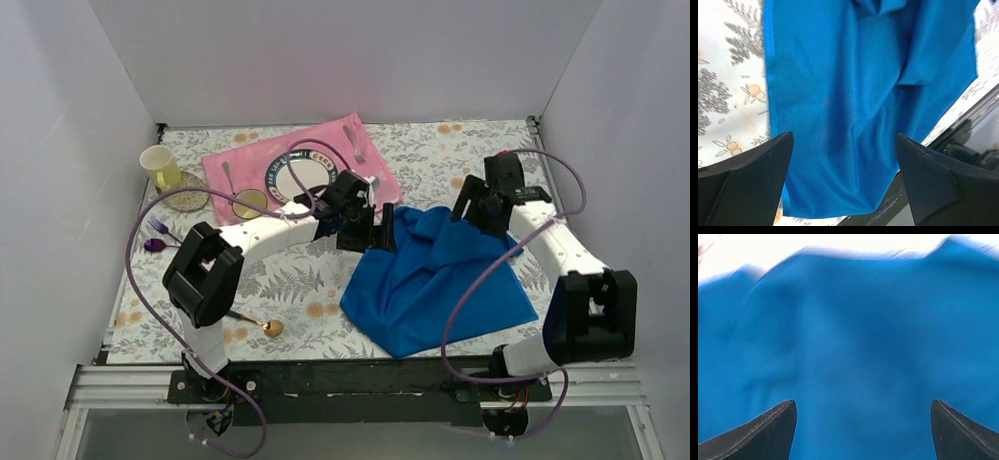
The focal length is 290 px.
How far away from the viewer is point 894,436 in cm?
24.4

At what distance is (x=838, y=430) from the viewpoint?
25.5 cm

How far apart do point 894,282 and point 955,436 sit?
0.14m

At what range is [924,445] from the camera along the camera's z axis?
0.790 ft

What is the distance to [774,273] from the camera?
0.24 m

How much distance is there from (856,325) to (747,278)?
0.328 ft

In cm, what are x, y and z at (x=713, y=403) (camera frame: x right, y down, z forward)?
(-13.5, 5.7, 29.6)

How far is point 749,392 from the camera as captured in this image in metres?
0.28

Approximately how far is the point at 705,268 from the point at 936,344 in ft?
0.67

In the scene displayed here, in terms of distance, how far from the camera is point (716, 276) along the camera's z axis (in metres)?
0.26

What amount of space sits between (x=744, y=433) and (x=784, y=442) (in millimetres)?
33

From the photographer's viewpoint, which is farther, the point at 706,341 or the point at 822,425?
the point at 706,341

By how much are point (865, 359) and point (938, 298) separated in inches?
2.89

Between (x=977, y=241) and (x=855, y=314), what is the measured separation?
0.10 meters

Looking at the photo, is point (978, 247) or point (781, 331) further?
point (781, 331)

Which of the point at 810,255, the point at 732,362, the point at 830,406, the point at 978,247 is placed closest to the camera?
the point at 978,247

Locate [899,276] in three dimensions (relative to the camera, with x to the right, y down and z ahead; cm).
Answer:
(3.7, -5.2, 21.6)

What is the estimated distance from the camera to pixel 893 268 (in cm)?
21.6

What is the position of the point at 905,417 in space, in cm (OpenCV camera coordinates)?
(4.8, 5.9, 23.8)

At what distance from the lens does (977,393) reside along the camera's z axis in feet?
0.72

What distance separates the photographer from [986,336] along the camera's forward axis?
209 mm

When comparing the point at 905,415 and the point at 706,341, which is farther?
the point at 706,341

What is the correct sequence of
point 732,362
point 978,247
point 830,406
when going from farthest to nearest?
point 732,362, point 830,406, point 978,247
